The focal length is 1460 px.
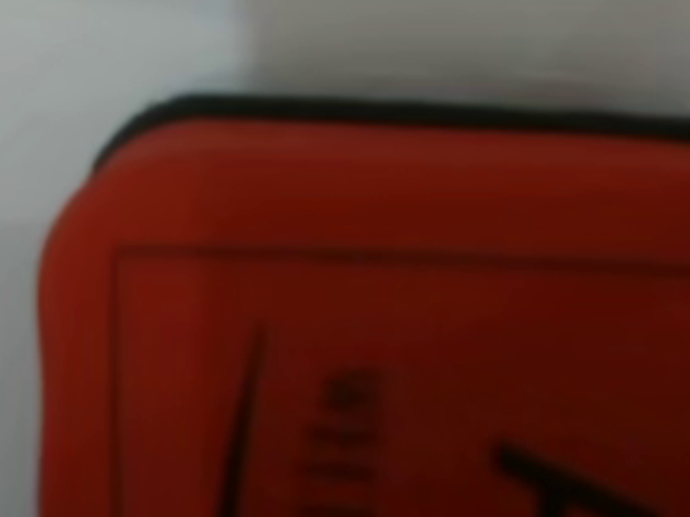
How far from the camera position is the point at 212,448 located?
0.350 feet

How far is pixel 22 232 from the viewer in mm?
126

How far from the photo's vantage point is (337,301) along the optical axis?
10.4 centimetres

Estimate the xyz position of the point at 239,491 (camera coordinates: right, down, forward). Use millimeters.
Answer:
(-8, 17, 107)

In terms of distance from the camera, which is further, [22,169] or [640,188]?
[22,169]

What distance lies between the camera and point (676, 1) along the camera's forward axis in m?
0.122

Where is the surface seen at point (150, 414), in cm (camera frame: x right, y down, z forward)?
(-1.4, 1.1, 10.6)

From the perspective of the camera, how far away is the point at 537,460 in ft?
0.351

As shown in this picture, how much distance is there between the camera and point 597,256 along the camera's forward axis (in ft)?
0.340

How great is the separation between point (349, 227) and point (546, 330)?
1.6cm

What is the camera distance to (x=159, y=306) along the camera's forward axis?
10.4 cm

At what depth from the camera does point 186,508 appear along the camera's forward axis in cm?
10.8

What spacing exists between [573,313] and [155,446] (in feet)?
0.105

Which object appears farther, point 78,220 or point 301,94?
point 301,94

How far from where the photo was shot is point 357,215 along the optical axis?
0.339 ft

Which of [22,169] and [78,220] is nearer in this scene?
[78,220]

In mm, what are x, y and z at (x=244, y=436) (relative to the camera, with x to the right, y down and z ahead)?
(-7, 13, 106)

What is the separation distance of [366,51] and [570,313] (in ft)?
0.102

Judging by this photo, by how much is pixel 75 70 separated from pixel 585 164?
4.4 cm

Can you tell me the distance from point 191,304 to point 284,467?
14 millimetres

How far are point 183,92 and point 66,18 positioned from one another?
1.1cm
